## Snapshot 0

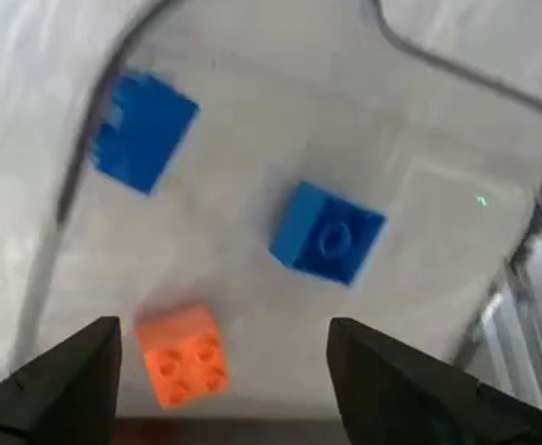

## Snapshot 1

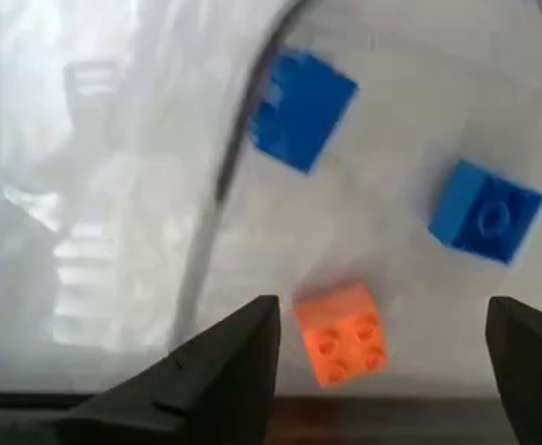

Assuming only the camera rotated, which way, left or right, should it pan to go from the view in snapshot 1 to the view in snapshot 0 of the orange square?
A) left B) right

B) right

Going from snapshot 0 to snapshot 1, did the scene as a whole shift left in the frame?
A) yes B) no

B) no

